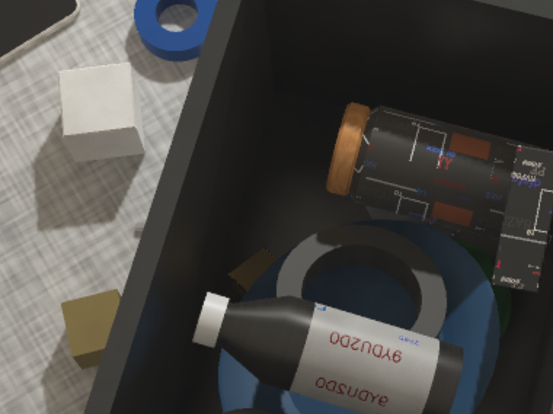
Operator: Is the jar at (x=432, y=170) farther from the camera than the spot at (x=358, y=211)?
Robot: No
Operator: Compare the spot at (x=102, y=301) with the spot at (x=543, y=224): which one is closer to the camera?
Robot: The spot at (x=543, y=224)
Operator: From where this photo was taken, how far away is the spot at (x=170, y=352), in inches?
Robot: 38.1 in
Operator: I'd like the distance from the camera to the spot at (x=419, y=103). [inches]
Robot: 42.1 in
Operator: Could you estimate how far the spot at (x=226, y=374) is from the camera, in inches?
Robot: 38.8 in
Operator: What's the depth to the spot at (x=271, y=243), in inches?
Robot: 42.6 in
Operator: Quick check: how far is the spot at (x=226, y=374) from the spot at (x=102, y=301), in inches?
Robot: 4.3 in
